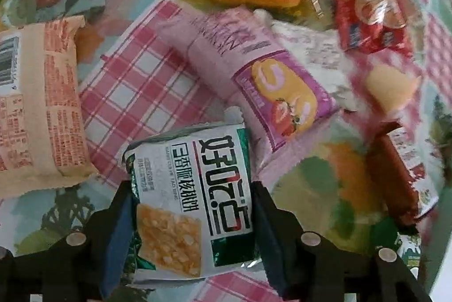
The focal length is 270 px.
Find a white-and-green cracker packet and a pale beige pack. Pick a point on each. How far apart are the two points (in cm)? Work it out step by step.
White-and-green cracker packet: pixel (190, 176), depth: about 10.7 cm
Pale beige pack: pixel (42, 146), depth: about 11.6 cm
Offset across the image: about 7.1 cm
Depth offset = 11.6 - 10.7 = 0.9 cm
Total distance = sqrt(offset across the image^2 + depth offset^2) = sqrt(7.1^2 + 0.9^2) = 7.2 cm
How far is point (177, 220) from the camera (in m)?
0.10
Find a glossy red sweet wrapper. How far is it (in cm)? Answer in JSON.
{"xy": [372, 22], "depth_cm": 17.2}
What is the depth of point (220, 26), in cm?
14.3
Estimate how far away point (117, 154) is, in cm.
14.8
